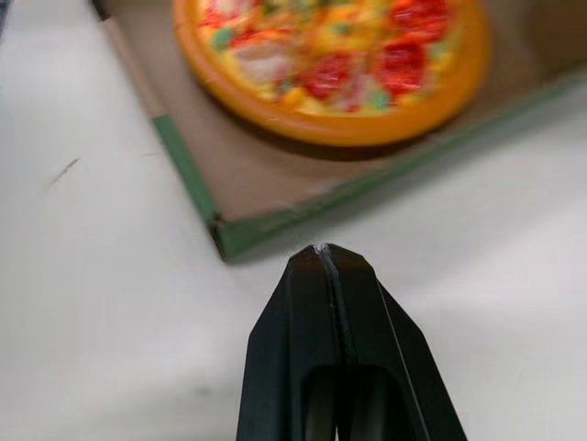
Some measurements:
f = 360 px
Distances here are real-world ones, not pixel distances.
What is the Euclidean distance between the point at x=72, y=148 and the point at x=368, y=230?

About 147 mm

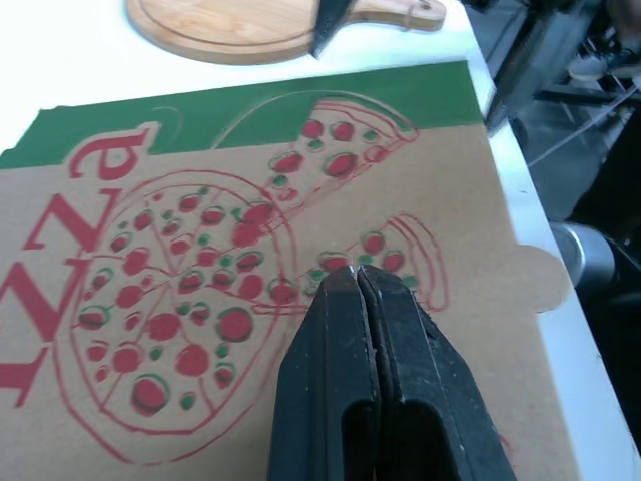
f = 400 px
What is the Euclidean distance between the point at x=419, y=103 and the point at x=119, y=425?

About 135 mm

